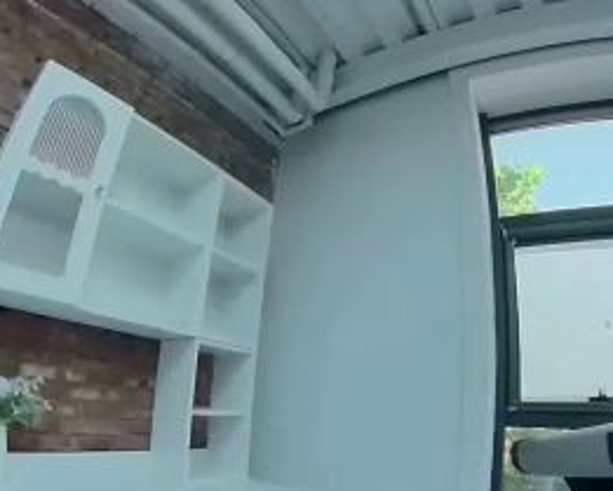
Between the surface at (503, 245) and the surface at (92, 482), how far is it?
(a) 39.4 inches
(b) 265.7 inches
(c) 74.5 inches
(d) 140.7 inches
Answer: (c) 74.5 inches
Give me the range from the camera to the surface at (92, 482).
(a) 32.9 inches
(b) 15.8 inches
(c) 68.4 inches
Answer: (a) 32.9 inches
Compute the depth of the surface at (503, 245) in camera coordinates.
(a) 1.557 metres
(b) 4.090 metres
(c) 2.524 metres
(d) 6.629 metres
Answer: (a) 1.557 metres
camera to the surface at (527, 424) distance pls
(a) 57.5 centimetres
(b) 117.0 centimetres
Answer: (b) 117.0 centimetres
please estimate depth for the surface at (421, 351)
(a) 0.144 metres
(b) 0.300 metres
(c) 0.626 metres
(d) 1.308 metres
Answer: (d) 1.308 metres
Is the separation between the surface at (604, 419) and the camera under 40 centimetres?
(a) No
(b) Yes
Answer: (a) No
